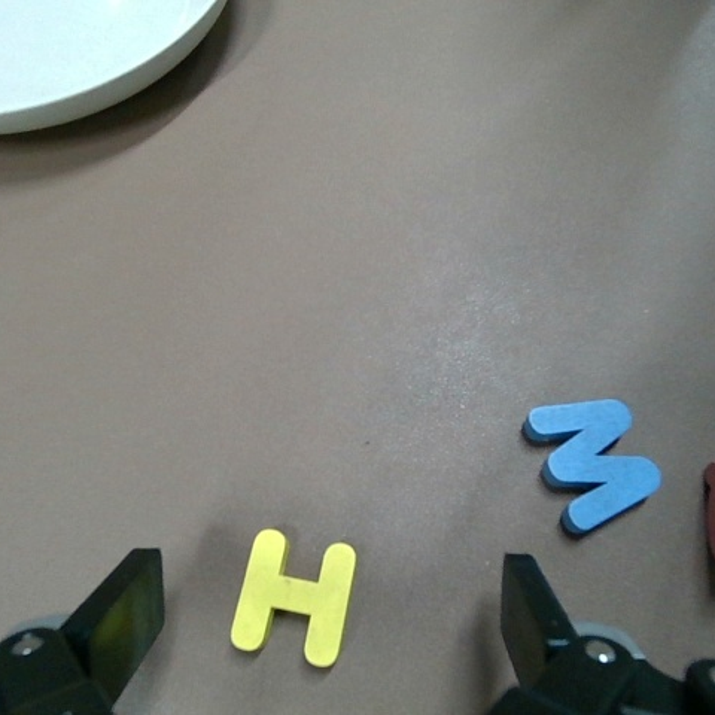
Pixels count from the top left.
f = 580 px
With left and right reversed by mistake, which of the yellow letter at pixel [270, 592] or the blue zigzag letter at pixel [589, 428] would be picked as 'the one on the right'?
The yellow letter
If a laser pointer's dot moved from the blue zigzag letter at pixel [589, 428] to the yellow letter at pixel [270, 592] on a screen displaying this picture, would it travel right or left?
Left
